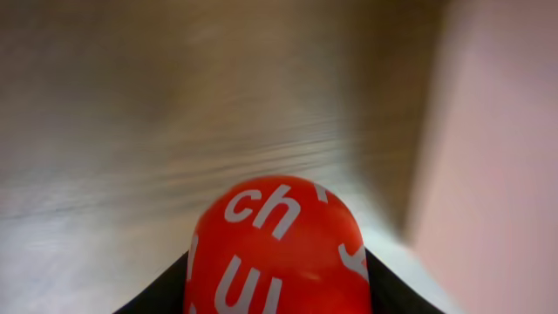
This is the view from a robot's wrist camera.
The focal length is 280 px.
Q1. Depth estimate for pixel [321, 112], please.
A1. approx. 15.9 cm

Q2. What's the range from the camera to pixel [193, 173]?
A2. approx. 15.8 cm

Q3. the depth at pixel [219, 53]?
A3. approx. 13.4 cm

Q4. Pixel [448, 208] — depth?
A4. approx. 21.9 cm

